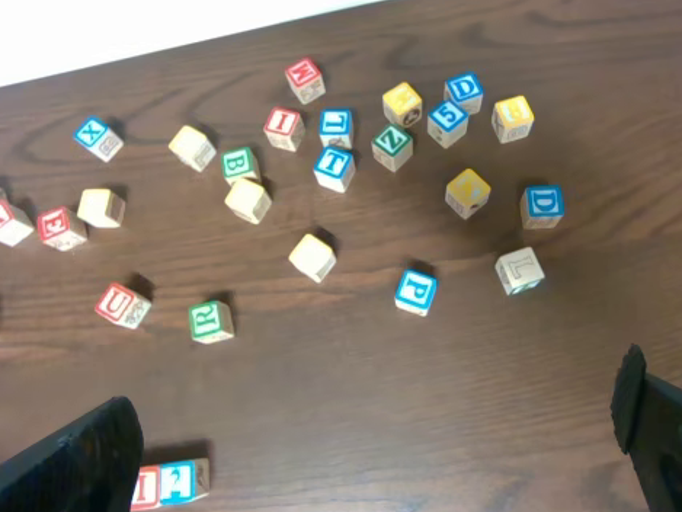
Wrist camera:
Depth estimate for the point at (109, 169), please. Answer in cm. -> It's about 54.0cm away.
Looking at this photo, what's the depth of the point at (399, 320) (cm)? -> Somewhere near 43.9cm.
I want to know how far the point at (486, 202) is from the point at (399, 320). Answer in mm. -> They're about 144mm apart.
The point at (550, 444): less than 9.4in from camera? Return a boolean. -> False
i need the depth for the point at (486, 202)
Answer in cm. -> 45.7cm from the camera.
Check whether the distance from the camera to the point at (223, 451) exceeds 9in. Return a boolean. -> True
